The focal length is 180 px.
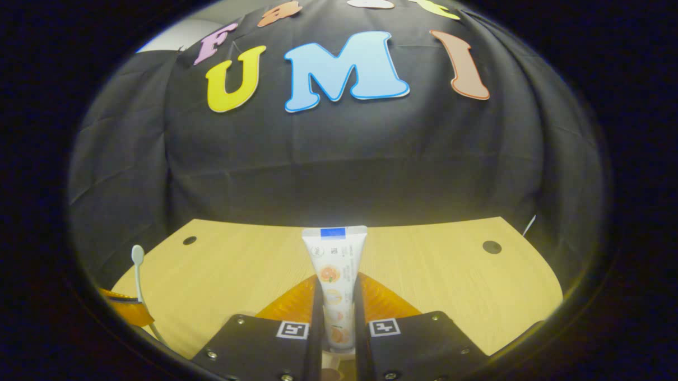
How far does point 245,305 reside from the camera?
0.21 metres

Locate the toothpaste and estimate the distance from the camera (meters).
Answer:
(335,265), 0.112 meters

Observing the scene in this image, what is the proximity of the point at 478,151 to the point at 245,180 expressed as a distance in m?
0.73

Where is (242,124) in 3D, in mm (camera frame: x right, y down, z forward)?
(-321, -256, 505)

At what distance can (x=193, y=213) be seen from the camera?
57.8cm

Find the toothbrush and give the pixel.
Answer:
(138,255)

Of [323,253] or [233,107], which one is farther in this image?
[233,107]

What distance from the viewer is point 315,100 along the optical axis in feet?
1.44

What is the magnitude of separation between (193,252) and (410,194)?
2.023 ft

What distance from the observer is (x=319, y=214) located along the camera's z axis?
0.52 meters

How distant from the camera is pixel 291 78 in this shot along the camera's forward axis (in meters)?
0.44

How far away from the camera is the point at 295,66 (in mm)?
425

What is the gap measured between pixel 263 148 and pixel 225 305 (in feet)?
1.58

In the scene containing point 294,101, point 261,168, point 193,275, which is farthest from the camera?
point 261,168

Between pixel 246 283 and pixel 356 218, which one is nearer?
pixel 246 283

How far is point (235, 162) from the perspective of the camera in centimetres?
54.2

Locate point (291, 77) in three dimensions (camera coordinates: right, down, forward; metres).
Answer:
(-0.142, -0.396, 0.436)

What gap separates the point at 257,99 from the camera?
47.6 centimetres

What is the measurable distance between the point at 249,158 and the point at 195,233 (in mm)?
337
